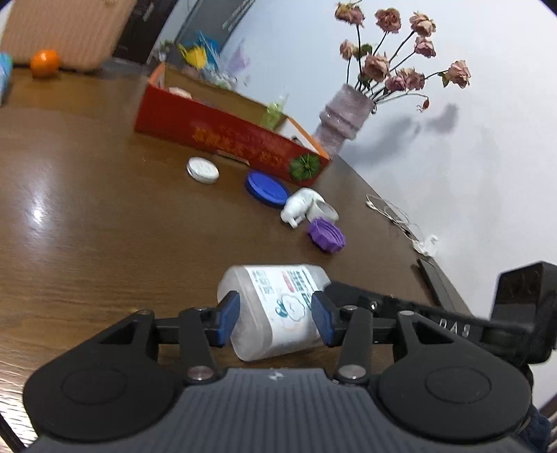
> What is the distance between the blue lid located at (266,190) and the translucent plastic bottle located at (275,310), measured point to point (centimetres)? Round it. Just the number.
24
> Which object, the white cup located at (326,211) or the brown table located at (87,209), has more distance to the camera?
white cup
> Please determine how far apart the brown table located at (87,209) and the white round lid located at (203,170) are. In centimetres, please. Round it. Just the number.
16
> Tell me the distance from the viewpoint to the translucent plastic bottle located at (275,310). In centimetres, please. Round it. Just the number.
13
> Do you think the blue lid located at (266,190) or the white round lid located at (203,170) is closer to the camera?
white round lid
